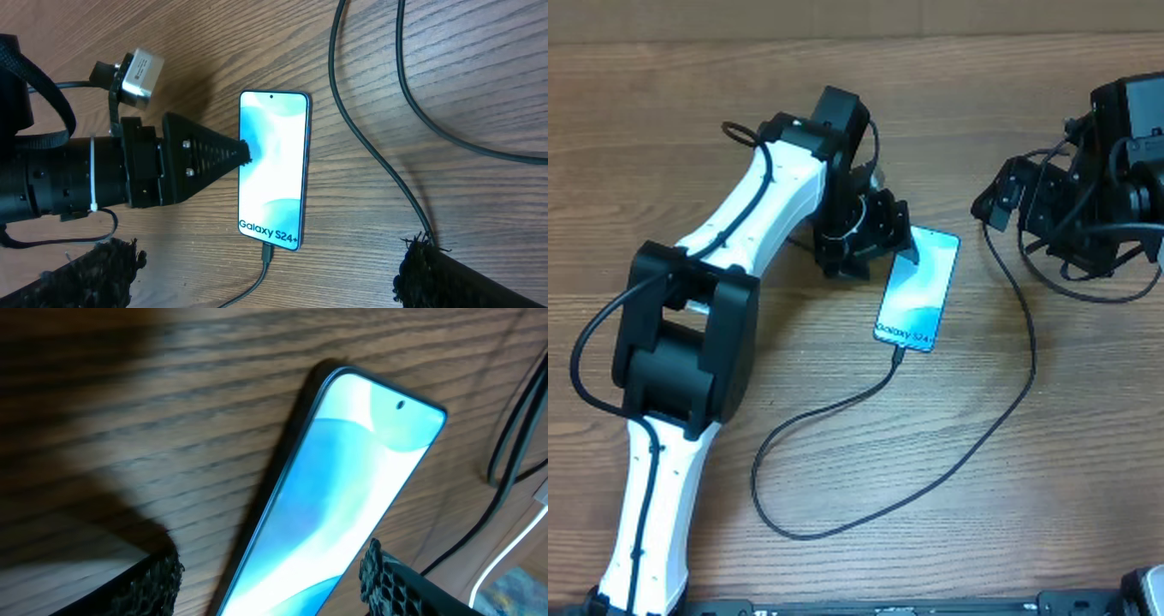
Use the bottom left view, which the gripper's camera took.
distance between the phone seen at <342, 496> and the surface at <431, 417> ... 4.8cm.
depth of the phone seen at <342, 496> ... 11.4cm.
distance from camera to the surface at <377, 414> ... 9.6cm.
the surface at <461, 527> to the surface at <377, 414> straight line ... 22.8cm.
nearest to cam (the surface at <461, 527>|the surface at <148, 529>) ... The surface at <148, 529>.
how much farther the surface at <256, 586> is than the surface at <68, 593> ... 3.7cm.
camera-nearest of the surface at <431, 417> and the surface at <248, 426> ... The surface at <248, 426>.
